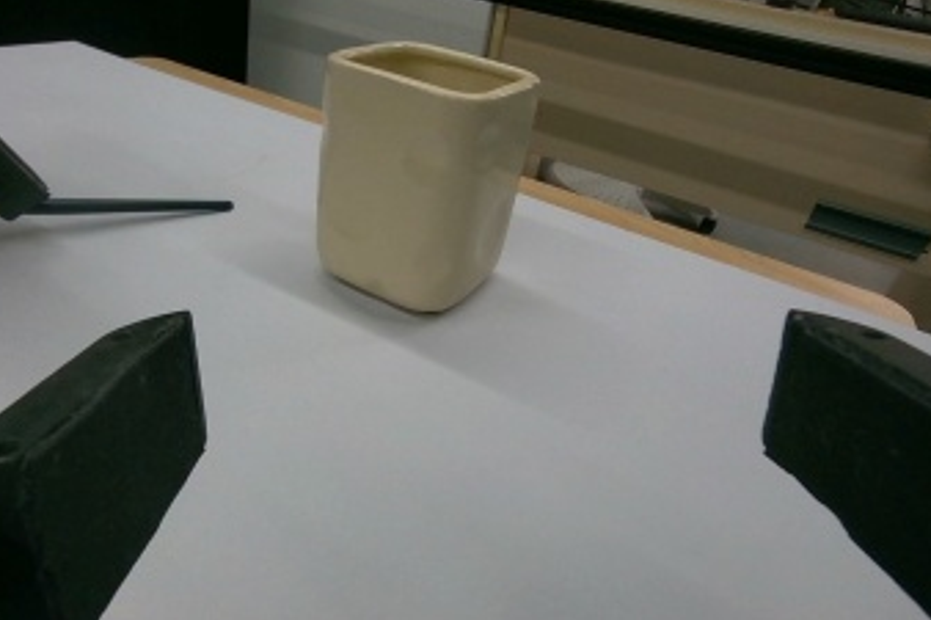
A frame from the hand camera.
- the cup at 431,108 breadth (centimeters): 9.1
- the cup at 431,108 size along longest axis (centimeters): 12.9
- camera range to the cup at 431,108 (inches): 9.2
